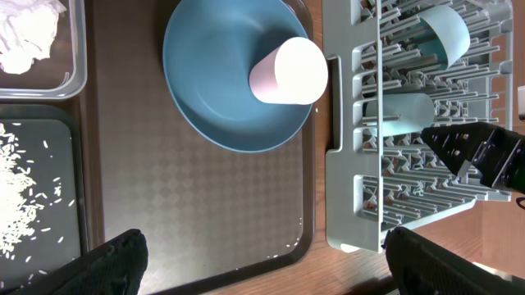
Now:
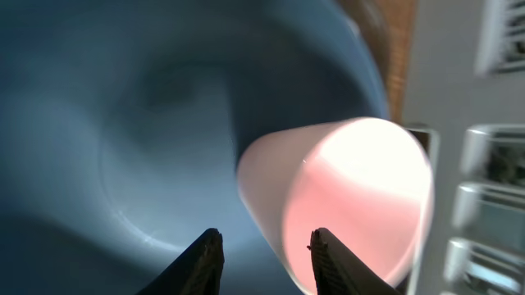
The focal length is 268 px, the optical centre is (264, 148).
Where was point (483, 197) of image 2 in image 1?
[362, 80]
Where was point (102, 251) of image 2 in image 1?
[200, 116]
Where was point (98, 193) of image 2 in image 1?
[193, 92]
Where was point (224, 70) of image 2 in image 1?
[235, 35]
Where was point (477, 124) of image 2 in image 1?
[354, 47]
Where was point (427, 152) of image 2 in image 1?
[338, 67]
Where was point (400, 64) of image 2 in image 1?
[319, 26]
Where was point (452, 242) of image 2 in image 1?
[353, 105]
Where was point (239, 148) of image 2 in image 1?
[247, 72]
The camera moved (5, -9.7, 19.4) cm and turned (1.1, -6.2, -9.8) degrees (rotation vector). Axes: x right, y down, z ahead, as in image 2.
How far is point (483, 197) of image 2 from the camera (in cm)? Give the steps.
Same point in image 1: (362, 80)
Lens distortion: small
Corrected for the turn = (362, 80) rotated by (-1.1, 6.2, 9.8) degrees = (406, 103)
Disparity in y = 103 − 197 = -94 px
Pixels from centre = 103 − 148 = -45 px
Depth = (focal length × move down − pixels from centre × move ahead) / disparity = (268 × (-9.7) − (-45) × 19.4) / (-94) = (-2599.6 − (-873)) / (-94) = -1726.6 / (-94) = 18.4 cm
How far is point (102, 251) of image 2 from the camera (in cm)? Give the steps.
Same point in image 1: (200, 116)
Lens distortion: small
Corrected for the turn = (200, 116) rotated by (-1.1, 6.2, 9.8) degrees = (236, 114)
Disparity in y = 114 − 251 = -137 px
Pixels from centre = 114 − 148 = -34 px
Depth = (focal length × move down − pixels from centre × move ahead) / disparity = (268 × (-9.7) − (-34) × 19.4) / (-137) = (-2599.6 − (-659.6)) / (-137) = -1940 / (-137) = 14.2 cm
